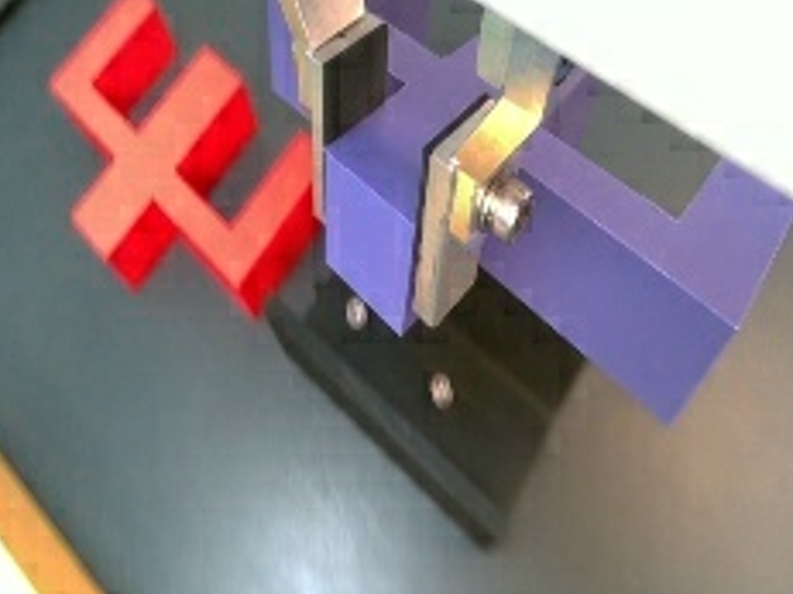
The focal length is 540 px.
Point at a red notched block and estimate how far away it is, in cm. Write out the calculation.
Location: (163, 173)
Opposite edges: (60, 69), (286, 269)
Apparent size = √((286 − 60)² + (269 − 69)²) = 302 px
Real size ≈ 16.0 cm
Depth = focal length × real size ÷ apparent size = 540 × 16.0 ÷ 302 = 28.6 cm
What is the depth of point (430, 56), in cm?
17.0
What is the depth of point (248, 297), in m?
0.27
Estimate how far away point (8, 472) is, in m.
0.27
